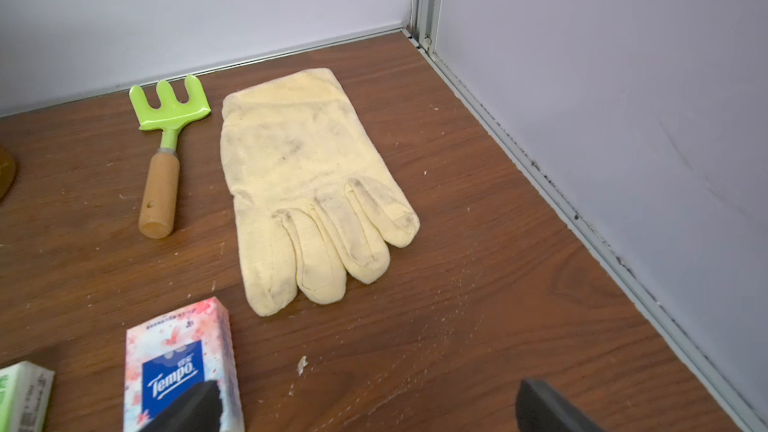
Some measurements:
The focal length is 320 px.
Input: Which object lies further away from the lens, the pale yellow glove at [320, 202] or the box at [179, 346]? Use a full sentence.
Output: Between the box at [179, 346] and the pale yellow glove at [320, 202], the one that lies farther from the camera is the pale yellow glove.
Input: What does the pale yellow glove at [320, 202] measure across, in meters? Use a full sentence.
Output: The breadth of the pale yellow glove at [320, 202] is about 0.141 m.
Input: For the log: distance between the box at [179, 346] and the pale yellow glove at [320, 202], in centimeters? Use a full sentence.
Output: A string stretched from the box at [179, 346] to the pale yellow glove at [320, 202] would measure 13.8 cm.
